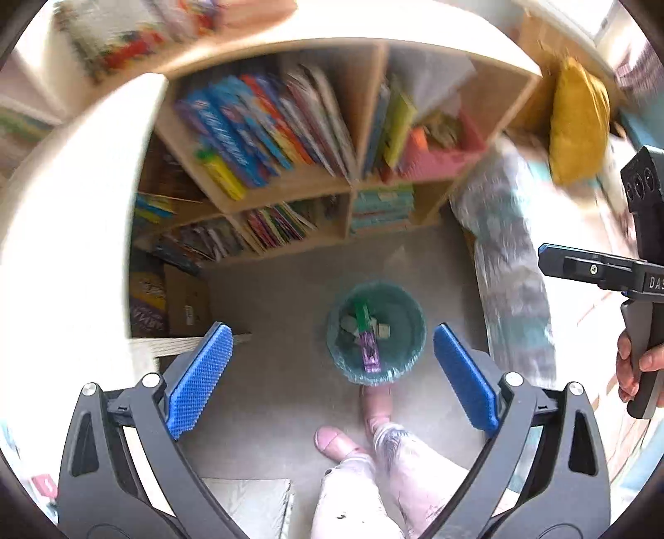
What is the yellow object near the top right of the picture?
A yellow cushion or bag
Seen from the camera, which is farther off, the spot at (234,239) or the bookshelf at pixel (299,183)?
the spot at (234,239)
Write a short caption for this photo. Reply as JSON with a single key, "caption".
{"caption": "A gripper with blue pads held above a grey floor, with a wooden bookshelf and someone's feet in view"}
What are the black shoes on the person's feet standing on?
The shoes are pink, not black, and they're on a grey floor.
